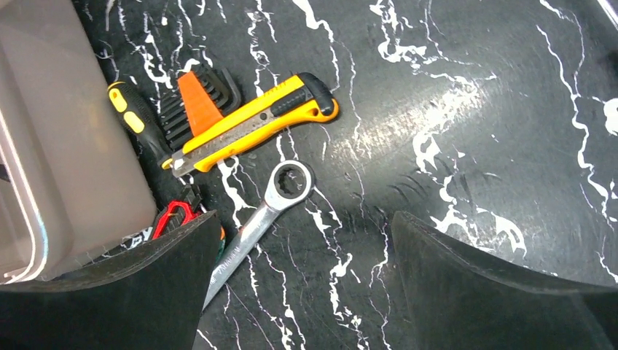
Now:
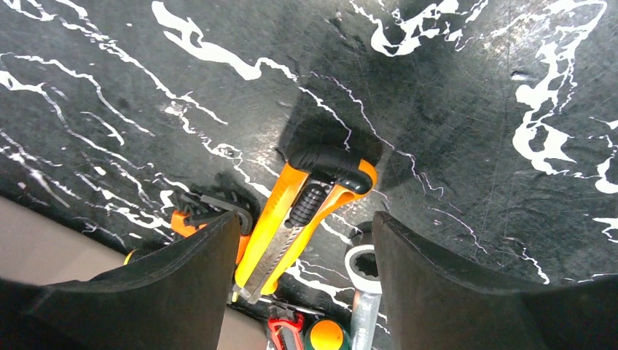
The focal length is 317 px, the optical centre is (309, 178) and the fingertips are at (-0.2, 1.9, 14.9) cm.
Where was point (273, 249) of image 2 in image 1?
[236, 132]
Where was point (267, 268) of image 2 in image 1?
[216, 147]
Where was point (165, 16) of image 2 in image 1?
out of view
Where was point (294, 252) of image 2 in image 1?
[246, 142]
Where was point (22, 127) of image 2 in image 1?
out of view
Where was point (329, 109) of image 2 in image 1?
[337, 67]
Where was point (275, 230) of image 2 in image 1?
[248, 117]
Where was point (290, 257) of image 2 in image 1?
[240, 144]
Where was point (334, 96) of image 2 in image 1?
[344, 62]
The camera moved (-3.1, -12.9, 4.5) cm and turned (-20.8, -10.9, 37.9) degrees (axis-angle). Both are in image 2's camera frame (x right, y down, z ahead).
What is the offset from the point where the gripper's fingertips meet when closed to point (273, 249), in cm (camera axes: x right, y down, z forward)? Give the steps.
In image 1: (236, 132)
Lens distortion: small
Without the rotation = (236, 132) rotated by (20.8, 10.9, -37.9) degrees = (238, 56)
Disparity in y = 56 − 249 = -193 px
Pixels from centre = 56 − 178 = -122 px
Depth = (focal length × move down − pixels from centre × move ahead) / disparity = (317 × (-12.9) − (-122) × 4.5) / (-193) = (-4089.3 − (-549)) / (-193) = -3540.3 / (-193) = 18.3 cm
Right of the camera = (x − centre x) × depth / focal length = (273 − 309) × 18.3 / 317 = -2.1 cm
Down from the camera = (y − centre y) × depth / focal length = (249 − 178) × 18.3 / 317 = 4.1 cm
Offset = (right, down, depth) − fingertips = (-2.1, 4.1, 18.3) − (-0.2, 1.9, 14.9) = (-1.9, 2.2, 3.4) cm
Between the fingers? no
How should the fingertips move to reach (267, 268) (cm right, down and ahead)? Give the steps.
In image 1: (216, 147)
Lens distortion: small
Without the rotation = (216, 147) rotated by (20.8, 10.9, -37.9) degrees = (234, 83)
Disparity in y = 83 − 268 = -185 px
Pixels from centre = 83 − 178 = -95 px
Depth = (focal length × move down − pixels from centre × move ahead) / disparity = (317 × (-12.9) − (-95) × 4.5) / (-185) = (-4089.3 − (-427.5)) / (-185) = -3661.8 / (-185) = 19.8 cm
Right of the camera = (x − centre x) × depth / focal length = (267 − 309) × 19.8 / 317 = -2.6 cm
Down from the camera = (y − centre y) × depth / focal length = (268 − 178) × 19.8 / 317 = 5.6 cm
Offset = (right, down, depth) − fingertips = (-2.6, 5.6, 19.8) − (-0.2, 1.9, 14.9) = (-2.4, 3.7, 4.9) cm
Between the fingers? no
